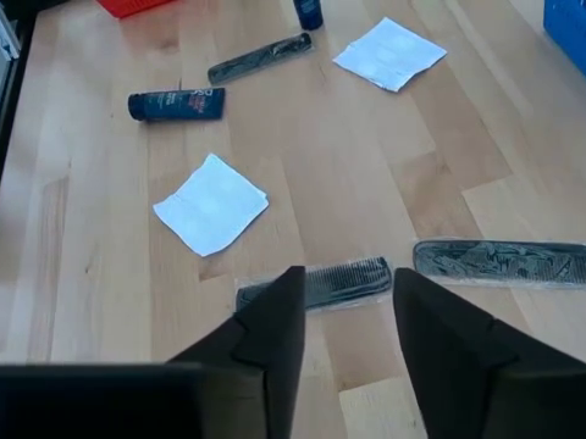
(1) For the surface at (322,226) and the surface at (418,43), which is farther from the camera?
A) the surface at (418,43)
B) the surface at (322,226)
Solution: A
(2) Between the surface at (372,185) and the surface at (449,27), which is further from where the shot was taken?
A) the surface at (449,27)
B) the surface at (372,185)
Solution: A
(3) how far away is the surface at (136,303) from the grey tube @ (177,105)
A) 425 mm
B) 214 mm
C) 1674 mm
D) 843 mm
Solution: B
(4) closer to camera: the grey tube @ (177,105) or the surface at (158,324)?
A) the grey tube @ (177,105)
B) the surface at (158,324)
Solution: B
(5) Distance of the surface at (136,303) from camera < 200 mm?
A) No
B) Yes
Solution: A
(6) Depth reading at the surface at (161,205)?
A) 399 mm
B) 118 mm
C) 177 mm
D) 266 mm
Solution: A
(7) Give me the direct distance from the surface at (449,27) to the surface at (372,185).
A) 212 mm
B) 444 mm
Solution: A
